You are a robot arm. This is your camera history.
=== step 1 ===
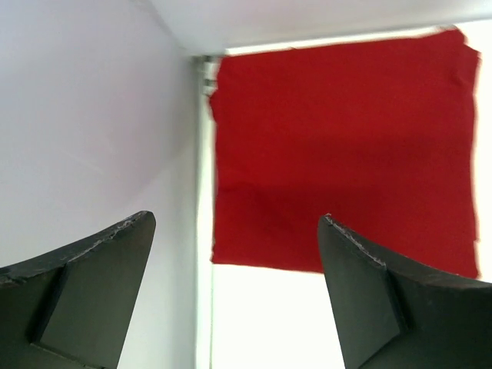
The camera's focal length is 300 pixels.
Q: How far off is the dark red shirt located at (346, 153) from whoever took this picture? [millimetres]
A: 274 millimeters
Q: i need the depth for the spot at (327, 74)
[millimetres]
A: 282 millimeters
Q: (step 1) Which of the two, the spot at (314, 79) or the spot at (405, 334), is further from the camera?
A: the spot at (314, 79)
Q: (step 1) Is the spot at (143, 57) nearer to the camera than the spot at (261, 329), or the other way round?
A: the spot at (143, 57)
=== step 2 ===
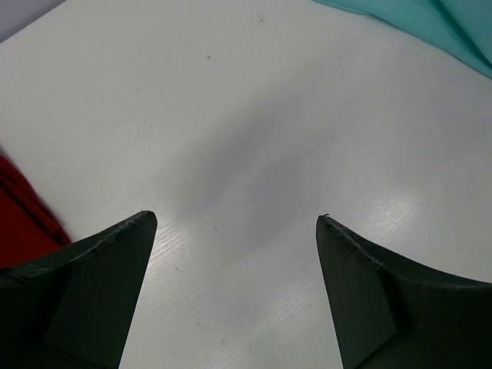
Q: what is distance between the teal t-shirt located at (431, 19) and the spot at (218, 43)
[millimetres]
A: 280 millimeters
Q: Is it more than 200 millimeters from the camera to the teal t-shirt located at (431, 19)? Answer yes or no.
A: yes
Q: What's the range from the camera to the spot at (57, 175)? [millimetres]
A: 337 millimeters
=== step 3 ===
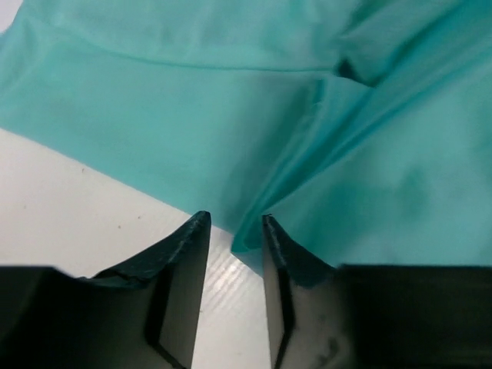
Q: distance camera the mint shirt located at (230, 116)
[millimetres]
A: 178 millimeters
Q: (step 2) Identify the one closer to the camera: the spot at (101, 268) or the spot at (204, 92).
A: the spot at (101, 268)
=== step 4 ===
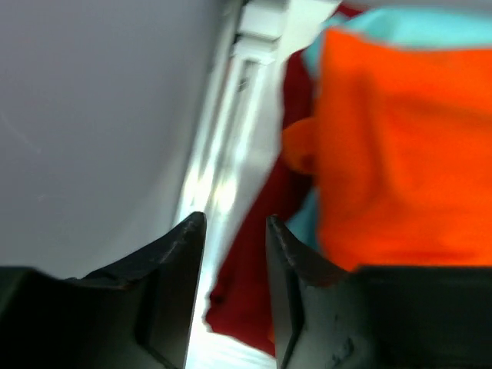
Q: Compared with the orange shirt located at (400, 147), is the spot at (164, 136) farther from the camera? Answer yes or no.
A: yes
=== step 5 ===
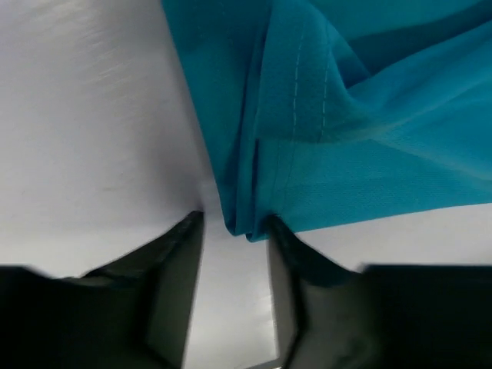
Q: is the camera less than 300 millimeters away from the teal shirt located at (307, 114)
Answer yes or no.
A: yes
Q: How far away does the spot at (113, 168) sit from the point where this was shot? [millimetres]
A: 128 millimeters
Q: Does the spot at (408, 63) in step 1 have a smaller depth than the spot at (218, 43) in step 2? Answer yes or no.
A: yes
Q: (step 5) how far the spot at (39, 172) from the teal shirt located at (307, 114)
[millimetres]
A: 111 millimeters
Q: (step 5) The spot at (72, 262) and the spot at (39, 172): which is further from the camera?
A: the spot at (72, 262)
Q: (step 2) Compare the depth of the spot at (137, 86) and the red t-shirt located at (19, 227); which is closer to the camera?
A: the red t-shirt located at (19, 227)
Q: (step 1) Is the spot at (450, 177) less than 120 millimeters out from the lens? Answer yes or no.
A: no
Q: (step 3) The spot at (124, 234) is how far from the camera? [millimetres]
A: 200 millimeters
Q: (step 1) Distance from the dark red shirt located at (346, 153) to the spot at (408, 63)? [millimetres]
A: 96 millimeters
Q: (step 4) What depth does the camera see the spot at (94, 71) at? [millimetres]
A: 109 millimeters
